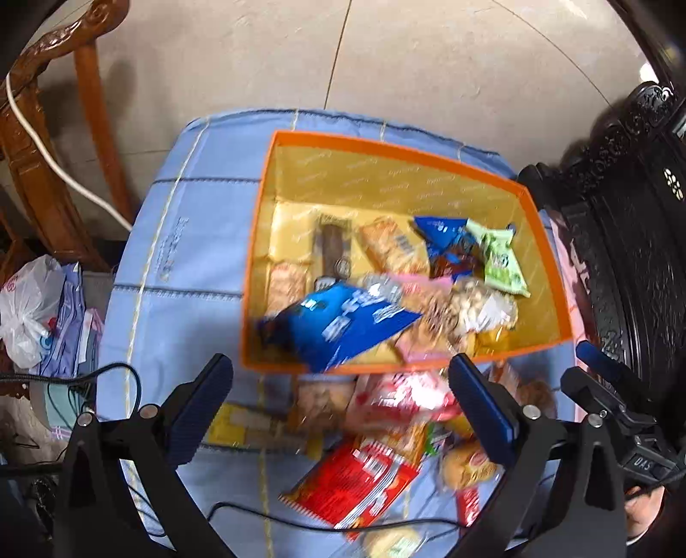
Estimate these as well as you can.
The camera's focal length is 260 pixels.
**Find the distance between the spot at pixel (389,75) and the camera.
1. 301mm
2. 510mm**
1. 301mm

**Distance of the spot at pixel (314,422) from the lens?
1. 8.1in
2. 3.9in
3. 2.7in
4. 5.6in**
1. 8.1in

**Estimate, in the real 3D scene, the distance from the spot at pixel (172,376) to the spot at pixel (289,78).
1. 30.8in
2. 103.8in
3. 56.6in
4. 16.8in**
4. 16.8in

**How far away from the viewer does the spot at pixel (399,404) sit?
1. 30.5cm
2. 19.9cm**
2. 19.9cm

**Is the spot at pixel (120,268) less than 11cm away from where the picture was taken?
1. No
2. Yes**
1. No

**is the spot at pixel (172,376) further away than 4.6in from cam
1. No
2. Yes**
2. Yes

